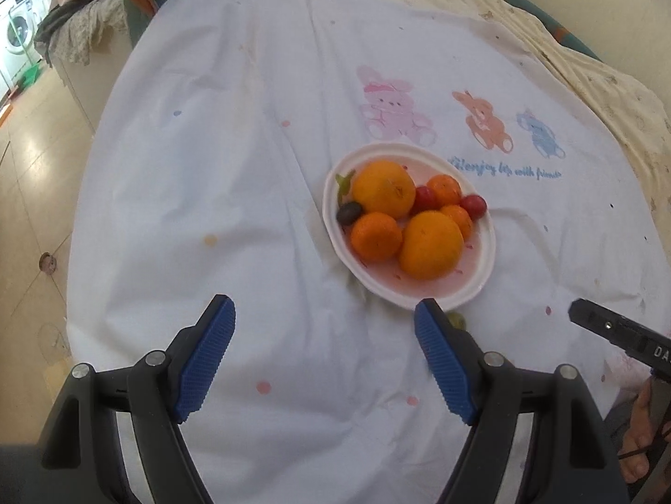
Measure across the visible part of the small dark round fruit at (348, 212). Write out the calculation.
Real span: about 2.6 cm
Edge pixels: (338, 223), (358, 203)
Span in the image = sqrt((358 - 338)^2 + (223 - 203)^2) = 28 px
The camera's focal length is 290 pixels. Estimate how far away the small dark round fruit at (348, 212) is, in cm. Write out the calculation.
Depth = focal length * real span / span in the image = 290 * 2.6 / 28 = 26.9 cm
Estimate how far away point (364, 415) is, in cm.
19.4
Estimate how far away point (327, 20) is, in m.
0.45
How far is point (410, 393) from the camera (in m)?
0.21
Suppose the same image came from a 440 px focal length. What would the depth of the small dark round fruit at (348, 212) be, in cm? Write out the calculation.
Depth = focal length * real span / span in the image = 440 * 2.6 / 28 = 40.9 cm
